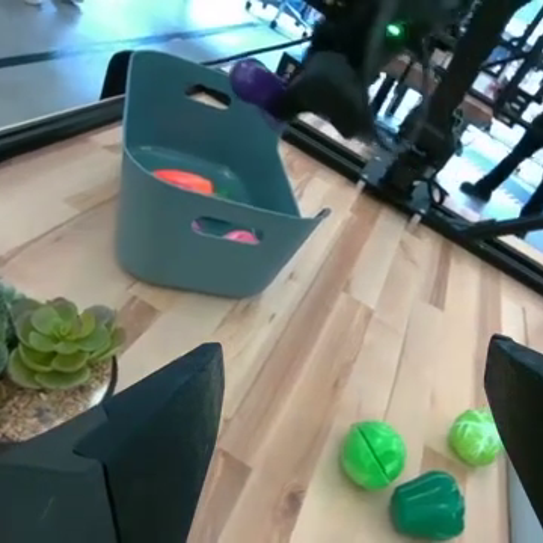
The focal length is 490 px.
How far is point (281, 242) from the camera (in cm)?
42.9
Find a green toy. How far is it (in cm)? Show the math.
Location: (373, 447)
Endpoints: (374, 421), (374, 489)
Span in pixels = 489 − 421 = 68 px
Real span ≈ 5.0 cm
Distance from the camera = focal length × real span / span in pixels = 490 × 5.0 / 68 = 36.0 cm
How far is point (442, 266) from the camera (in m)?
0.740
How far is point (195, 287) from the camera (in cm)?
45.1
